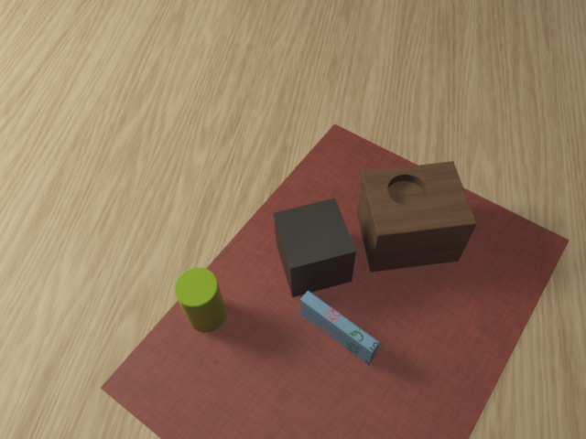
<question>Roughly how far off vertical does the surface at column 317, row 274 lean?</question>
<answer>0°.</answer>
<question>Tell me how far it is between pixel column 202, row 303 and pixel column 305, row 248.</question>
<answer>7.6 centimeters.</answer>
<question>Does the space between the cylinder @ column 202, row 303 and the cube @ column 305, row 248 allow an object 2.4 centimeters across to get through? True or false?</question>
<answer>True.</answer>
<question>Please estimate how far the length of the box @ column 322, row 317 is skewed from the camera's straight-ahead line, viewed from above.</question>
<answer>48°.</answer>
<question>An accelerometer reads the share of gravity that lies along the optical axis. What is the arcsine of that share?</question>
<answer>57°.</answer>
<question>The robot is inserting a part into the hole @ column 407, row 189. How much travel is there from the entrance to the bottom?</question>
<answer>0.8 centimeters.</answer>
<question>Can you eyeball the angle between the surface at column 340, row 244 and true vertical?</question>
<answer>90°.</answer>
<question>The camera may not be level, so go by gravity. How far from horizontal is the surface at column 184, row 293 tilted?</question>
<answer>0°.</answer>
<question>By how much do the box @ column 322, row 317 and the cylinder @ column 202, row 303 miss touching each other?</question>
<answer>5.3 centimeters.</answer>
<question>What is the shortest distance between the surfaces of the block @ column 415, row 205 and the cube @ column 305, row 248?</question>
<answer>1.6 centimeters.</answer>
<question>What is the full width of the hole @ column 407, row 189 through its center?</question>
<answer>2.7 centimeters.</answer>
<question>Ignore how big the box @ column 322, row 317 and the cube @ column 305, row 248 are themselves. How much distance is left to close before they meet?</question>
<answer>1.0 centimeters.</answer>
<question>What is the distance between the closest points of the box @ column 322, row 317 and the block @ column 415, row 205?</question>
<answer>5.0 centimeters.</answer>
